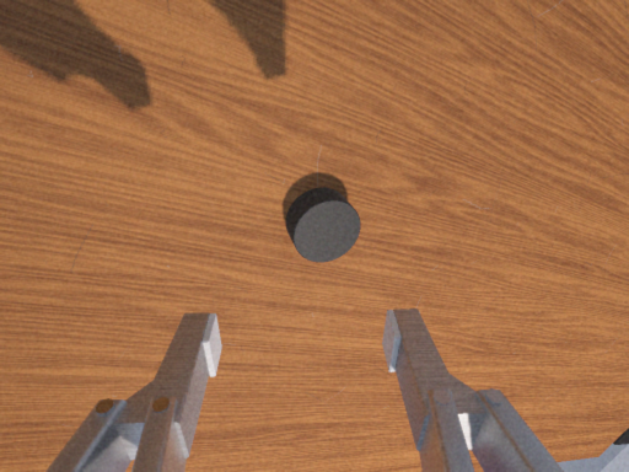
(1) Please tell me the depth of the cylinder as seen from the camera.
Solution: ~10.1 inches
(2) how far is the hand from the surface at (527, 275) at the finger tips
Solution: ~13.1 inches
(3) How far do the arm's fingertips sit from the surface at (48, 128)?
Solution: ~6.7 inches
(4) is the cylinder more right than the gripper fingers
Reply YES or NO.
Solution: YES
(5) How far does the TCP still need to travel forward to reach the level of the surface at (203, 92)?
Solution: ~4.7 inches
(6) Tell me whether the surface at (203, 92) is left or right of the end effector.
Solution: left
